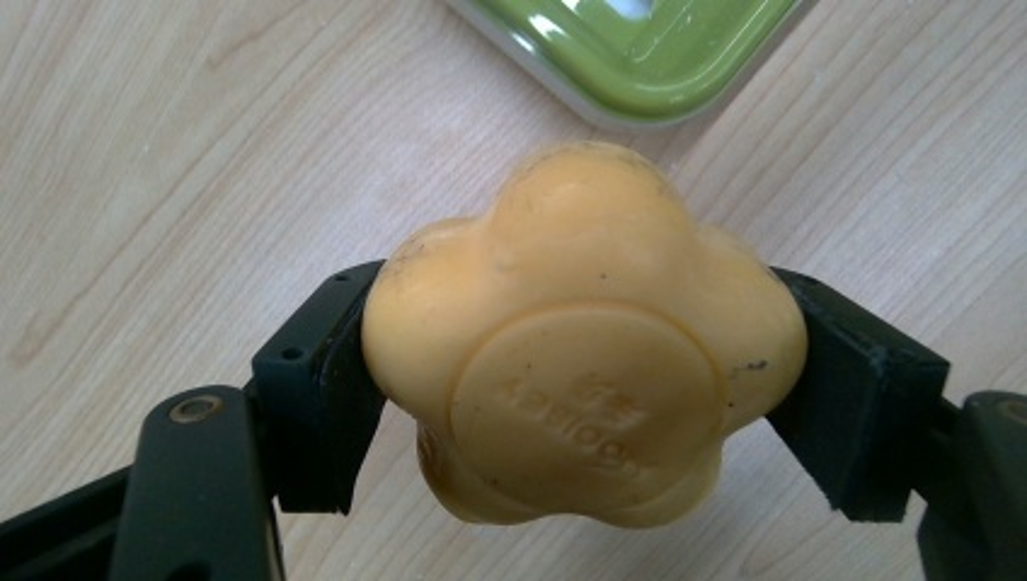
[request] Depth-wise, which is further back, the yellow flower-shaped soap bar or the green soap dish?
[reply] green soap dish
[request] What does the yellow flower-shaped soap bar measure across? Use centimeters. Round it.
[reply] 5
